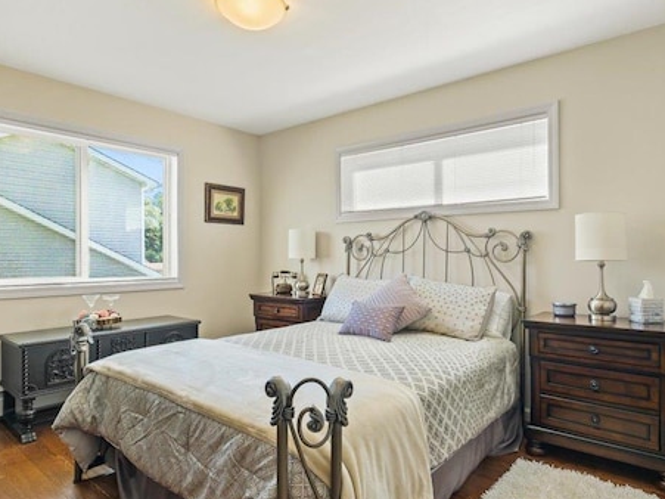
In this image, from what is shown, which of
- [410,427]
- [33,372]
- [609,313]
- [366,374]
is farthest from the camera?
[33,372]

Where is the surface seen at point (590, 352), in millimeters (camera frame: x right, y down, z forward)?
(1454, 577, 2380)

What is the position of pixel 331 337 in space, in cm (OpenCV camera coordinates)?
(-1, 59, 289)

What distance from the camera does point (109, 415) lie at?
2.04 metres

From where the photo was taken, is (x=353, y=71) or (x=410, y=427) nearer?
(x=410, y=427)

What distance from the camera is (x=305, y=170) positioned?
4645 mm

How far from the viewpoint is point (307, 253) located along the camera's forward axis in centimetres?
432

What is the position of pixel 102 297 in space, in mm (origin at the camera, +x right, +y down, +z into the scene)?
(-2002, 422, 3864)

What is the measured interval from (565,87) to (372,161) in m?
1.70

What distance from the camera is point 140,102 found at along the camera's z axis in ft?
13.5

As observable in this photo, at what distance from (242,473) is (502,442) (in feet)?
6.25

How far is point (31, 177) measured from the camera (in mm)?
3641

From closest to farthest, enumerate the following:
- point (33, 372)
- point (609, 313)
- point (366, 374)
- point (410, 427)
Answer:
point (410, 427), point (366, 374), point (609, 313), point (33, 372)

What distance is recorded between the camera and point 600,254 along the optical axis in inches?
95.7

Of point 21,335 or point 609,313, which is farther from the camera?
point 21,335

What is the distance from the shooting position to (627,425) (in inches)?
88.9

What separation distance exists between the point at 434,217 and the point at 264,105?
1.92m

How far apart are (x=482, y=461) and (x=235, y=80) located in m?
3.29

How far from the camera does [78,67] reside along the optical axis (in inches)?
132

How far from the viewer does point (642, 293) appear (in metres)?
2.42

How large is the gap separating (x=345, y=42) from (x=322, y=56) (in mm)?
273

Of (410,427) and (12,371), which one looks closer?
(410,427)

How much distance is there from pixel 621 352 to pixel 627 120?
149 cm
